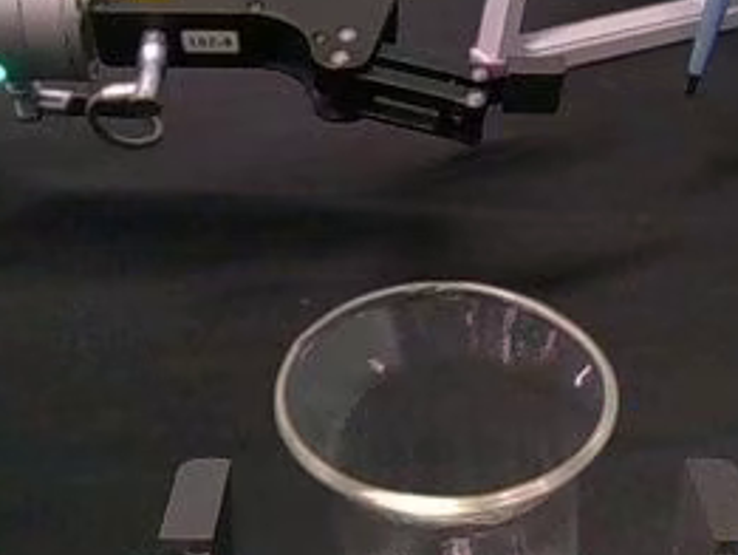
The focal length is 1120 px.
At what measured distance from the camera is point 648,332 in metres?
0.395

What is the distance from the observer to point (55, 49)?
0.345 m

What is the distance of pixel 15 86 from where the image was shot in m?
0.370

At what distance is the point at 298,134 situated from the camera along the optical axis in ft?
1.783

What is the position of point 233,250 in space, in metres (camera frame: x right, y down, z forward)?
(-0.055, -0.012, 0.461)

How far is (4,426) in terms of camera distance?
0.382m

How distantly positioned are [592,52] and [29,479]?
1.212 ft

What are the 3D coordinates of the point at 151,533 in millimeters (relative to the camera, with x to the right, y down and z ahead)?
(-63, 74, 338)

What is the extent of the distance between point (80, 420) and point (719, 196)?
0.270 meters

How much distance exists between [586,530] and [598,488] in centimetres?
1.7

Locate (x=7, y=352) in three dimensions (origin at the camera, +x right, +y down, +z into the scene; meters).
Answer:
(-0.131, 0.026, 0.415)

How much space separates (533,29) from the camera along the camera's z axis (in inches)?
25.38

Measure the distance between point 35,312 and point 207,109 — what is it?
181mm

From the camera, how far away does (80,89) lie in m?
0.398

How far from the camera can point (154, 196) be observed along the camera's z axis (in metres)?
0.503

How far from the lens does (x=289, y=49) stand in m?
0.347
